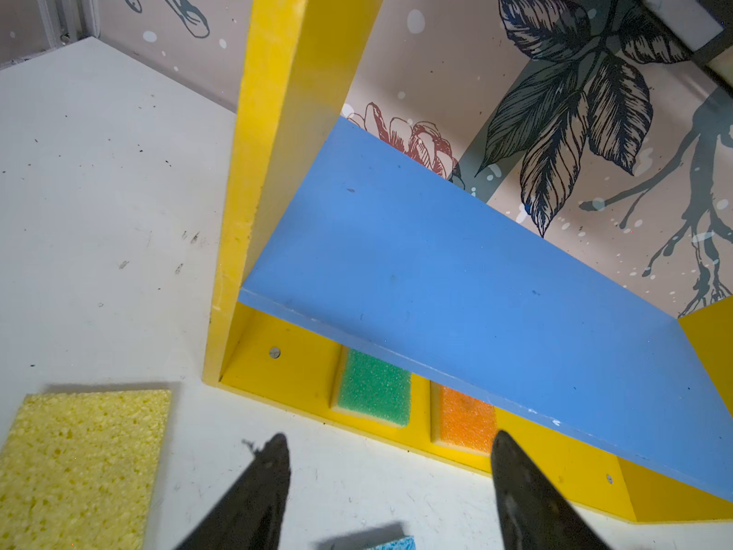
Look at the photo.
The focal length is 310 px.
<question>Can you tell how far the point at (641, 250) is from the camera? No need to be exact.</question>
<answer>0.55 m or so.</answer>
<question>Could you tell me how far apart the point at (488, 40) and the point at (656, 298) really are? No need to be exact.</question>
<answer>Straight line: 0.62 m.</answer>
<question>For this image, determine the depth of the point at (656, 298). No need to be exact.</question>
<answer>Its depth is about 0.62 m.</answer>
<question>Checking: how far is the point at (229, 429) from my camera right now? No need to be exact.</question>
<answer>Approximately 0.25 m.</answer>
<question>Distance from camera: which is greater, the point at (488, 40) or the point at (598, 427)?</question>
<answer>I think the point at (488, 40).</answer>
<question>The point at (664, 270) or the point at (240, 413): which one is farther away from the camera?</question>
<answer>The point at (664, 270) is deeper.</answer>
